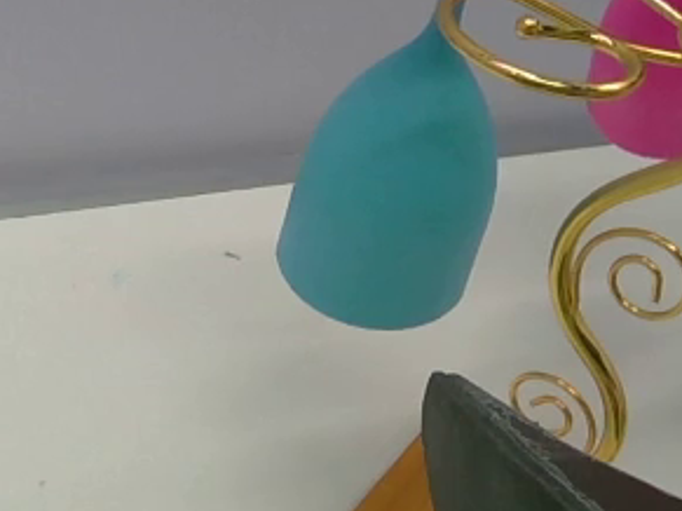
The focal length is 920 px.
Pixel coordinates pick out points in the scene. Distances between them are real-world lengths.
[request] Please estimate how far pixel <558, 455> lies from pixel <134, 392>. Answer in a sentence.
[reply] Pixel <558, 455> and pixel <134, 392> sit about 46.6 cm from each other.
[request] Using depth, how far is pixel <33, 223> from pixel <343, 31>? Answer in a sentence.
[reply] The segment joining pixel <33, 223> and pixel <343, 31> has a length of 27.3 cm.
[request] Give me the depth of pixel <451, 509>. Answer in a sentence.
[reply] The distance between the lens and pixel <451, 509> is 13.1 cm.
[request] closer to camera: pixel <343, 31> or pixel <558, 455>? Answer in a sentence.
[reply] Looking at pixel <343, 31> and pixel <558, 455>, what sits nearer the lens is pixel <558, 455>.
